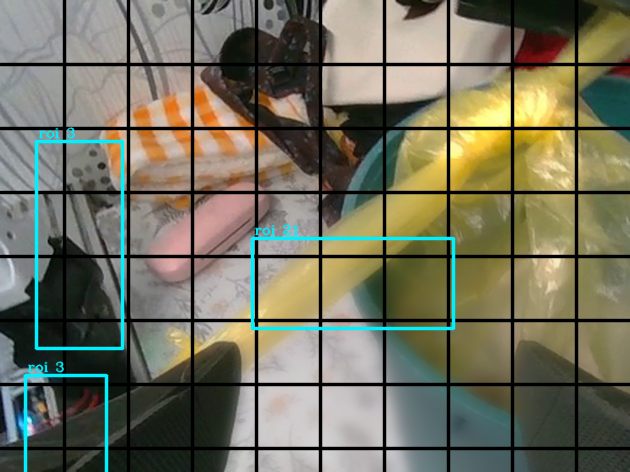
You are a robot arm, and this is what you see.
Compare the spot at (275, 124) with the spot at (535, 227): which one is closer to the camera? The spot at (535, 227)
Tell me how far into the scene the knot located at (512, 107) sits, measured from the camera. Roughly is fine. 9 in
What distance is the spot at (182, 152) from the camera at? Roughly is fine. 27 in
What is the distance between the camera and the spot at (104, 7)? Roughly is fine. 28 in
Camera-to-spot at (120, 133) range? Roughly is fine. 28 in
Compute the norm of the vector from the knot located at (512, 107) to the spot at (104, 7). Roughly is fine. 25 in
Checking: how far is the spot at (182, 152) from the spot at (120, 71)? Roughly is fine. 7 in
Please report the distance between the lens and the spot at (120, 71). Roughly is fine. 30 in
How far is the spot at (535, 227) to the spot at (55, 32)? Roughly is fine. 26 in
